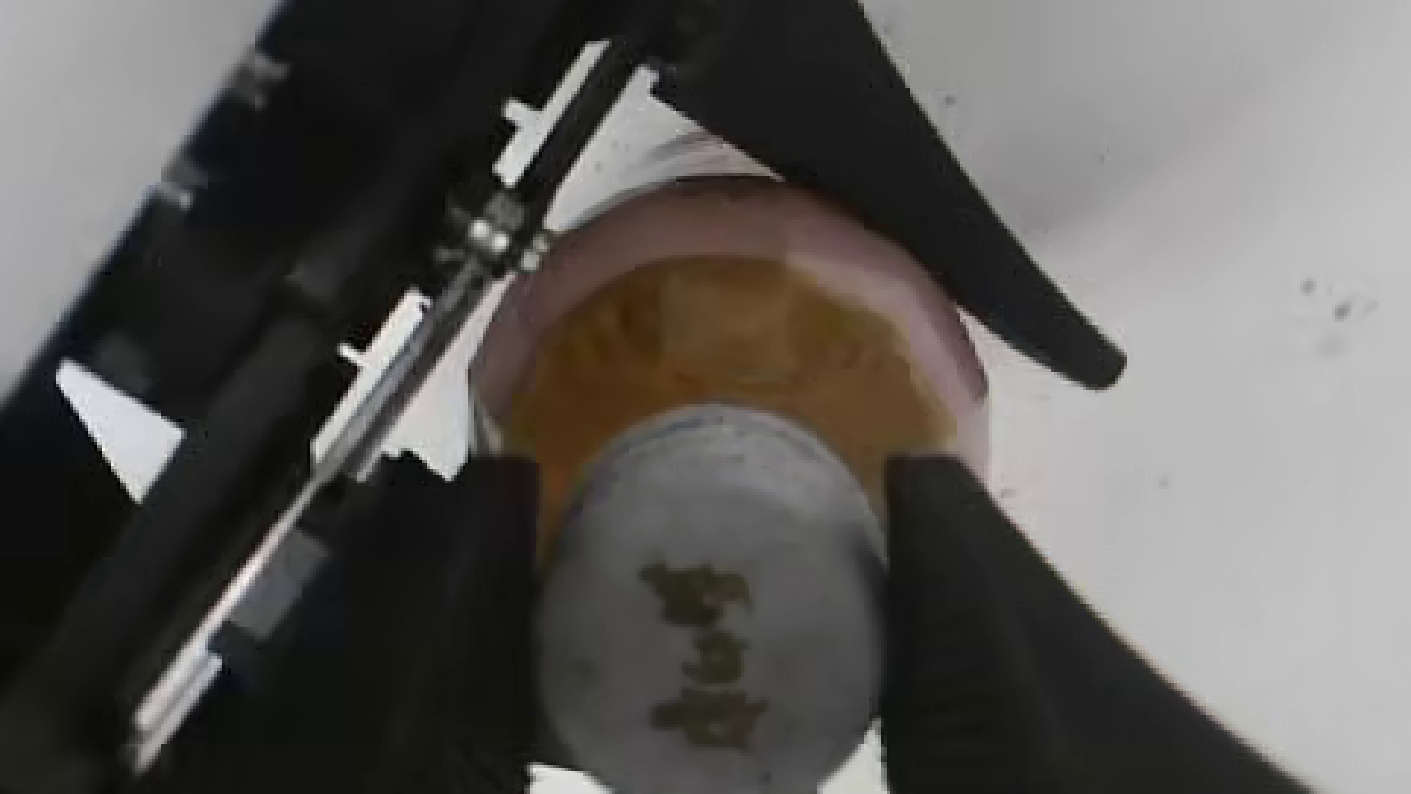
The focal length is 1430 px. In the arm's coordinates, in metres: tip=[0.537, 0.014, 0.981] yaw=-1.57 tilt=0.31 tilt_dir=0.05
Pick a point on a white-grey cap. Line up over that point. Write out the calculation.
White-grey cap: pixel (709, 613)
Going straight down, the gripper lands at: (716, 571)
Error right in the picture ≈ 0.000 m
Error up in the picture ≈ 0.002 m
Picture right, in the arm's axes = (cos(yaw), sin(yaw)) = (cos(-1.57), sin(-1.57)) = (0.001, -1.000)
Picture up, in the arm's axes = (-sin(yaw), cos(yaw)) = (1.000, 0.001)
Move = error right × picture right + error up × picture up = 0.000 × (0.001, -1.000) + 0.002 × (1.000, 0.001) = (0.002, 0.000) m
New position = tip + move = (0.537, 0.014) + (0.002, 0.000) = (0.539, 0.014) m
Distance to move = √(0.002² + 0.000²) = 0.002 m
Lined up to begin with (within 0.02 m)? 0.002 < 0.02, so yes
